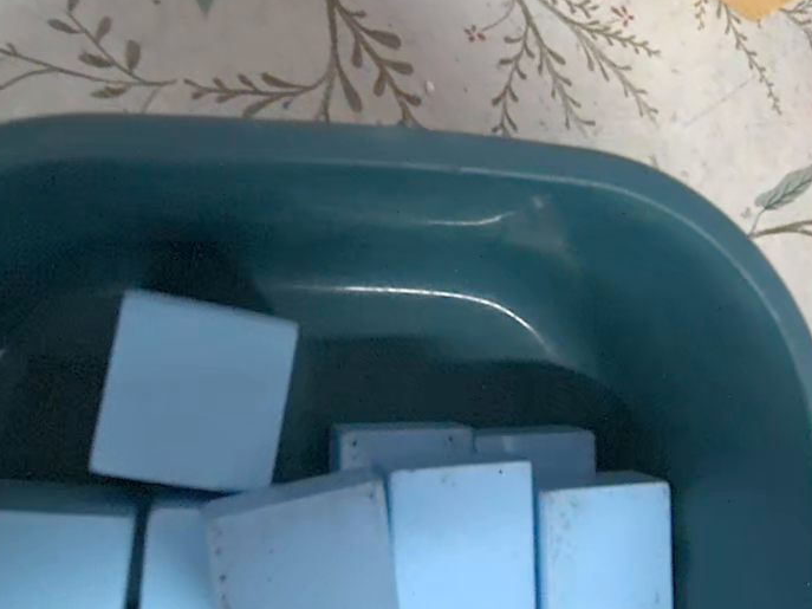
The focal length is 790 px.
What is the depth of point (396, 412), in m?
0.17
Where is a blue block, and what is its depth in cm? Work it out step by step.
Location: (197, 364)
Opposite edges: (106, 380), (282, 412)
Size in the image = √((282 - 106)² + (412 - 380)²) = 179 px
True size ≈ 2.9 cm
Distance from the camera = focal length · true size / size in the image = 790 · 2.9 / 179 = 12.8 cm
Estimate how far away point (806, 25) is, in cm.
20.6
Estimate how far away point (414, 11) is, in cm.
17.7
